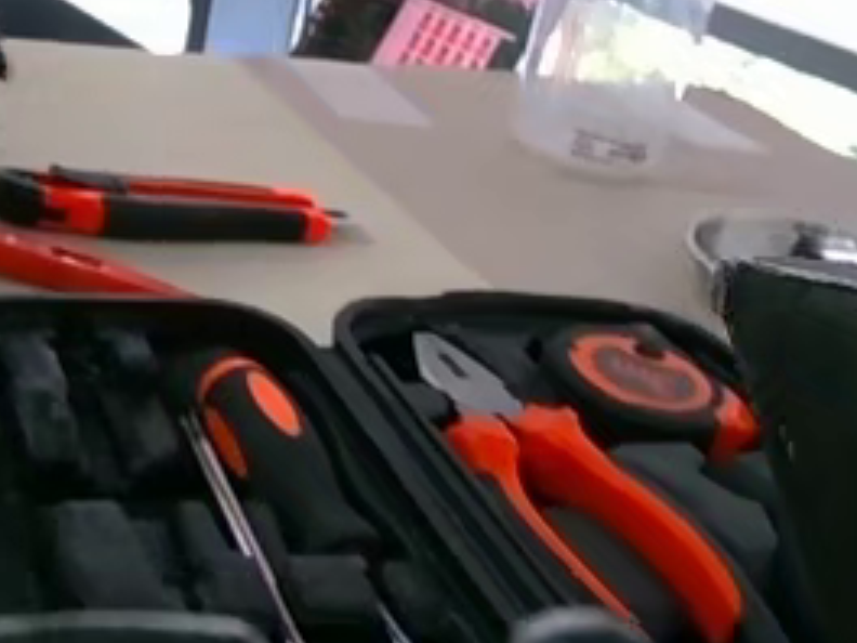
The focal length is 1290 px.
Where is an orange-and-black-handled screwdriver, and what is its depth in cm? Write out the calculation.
Position in the image: (254, 423)
Endpoints: (246, 485), (316, 437)
Apparent size = √((316 − 246)² + (485 − 437)²) = 85 px
Physical size ≈ 2.2 cm
Depth = focal length × physical size / apparent size = 1290 × 2.2 / 85 = 33.4 cm
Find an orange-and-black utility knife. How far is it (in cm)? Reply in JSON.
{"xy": [60, 202], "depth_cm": 48.1}
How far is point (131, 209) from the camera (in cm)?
49.5
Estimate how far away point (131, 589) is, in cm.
27.1
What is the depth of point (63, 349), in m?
0.37
